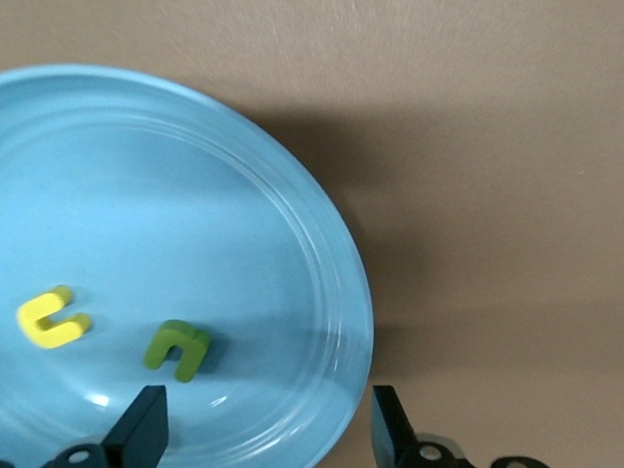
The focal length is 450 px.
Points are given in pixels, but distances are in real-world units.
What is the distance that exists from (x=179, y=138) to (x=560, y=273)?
0.527ft

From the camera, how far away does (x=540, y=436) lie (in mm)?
215

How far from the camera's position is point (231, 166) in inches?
6.34

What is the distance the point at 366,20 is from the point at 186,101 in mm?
68

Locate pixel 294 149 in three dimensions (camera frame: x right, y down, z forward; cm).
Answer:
(-0.7, -3.2, 16.8)

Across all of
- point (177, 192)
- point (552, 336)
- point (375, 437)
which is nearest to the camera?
point (375, 437)

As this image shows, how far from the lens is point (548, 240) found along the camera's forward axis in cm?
18.1

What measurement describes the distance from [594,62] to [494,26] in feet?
0.126

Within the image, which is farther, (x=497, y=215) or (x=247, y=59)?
(x=497, y=215)

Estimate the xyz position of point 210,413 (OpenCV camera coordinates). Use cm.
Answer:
(-4.7, 8.2, 20.1)

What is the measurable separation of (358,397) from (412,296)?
0.047 m

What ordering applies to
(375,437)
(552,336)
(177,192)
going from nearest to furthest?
(375,437) → (177,192) → (552,336)

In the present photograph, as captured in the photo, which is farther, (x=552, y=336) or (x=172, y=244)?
(x=552, y=336)

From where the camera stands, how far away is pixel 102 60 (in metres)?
0.157

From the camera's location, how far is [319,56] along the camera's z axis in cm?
15.7

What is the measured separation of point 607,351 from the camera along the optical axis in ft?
0.652

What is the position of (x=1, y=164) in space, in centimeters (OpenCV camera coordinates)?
(-11.6, -2.6, 16.0)

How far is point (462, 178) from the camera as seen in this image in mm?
172

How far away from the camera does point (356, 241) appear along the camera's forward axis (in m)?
0.180

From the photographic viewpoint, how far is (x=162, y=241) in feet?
0.572

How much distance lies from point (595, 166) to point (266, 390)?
16.1 cm

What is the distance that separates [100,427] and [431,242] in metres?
0.173

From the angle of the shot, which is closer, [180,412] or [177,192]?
[177,192]
